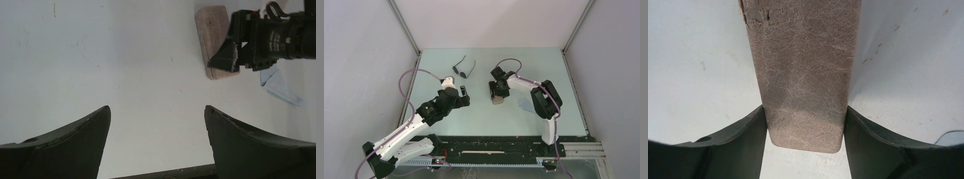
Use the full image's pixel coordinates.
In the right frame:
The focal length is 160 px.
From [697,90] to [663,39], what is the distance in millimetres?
59

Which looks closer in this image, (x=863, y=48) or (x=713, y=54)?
(x=863, y=48)

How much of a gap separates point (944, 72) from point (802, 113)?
115 mm

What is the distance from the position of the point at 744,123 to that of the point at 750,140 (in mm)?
11

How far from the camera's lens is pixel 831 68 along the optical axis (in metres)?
0.100

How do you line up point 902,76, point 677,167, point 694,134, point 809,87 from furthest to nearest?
point 694,134, point 902,76, point 809,87, point 677,167

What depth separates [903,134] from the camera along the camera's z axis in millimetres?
166

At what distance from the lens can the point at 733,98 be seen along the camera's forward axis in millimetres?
179

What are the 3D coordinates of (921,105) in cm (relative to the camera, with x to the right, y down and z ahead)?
(10.3, 1.5, 14.4)

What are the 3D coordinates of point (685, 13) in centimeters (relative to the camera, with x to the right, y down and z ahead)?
(-10.1, -6.4, 13.3)

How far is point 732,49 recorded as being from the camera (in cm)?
14.4

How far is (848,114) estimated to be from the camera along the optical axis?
0.121 metres

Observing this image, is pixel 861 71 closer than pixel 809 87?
No

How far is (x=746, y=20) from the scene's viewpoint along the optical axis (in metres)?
0.090

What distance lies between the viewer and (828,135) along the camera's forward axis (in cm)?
13.1

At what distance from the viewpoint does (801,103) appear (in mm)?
117

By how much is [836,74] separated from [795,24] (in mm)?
39
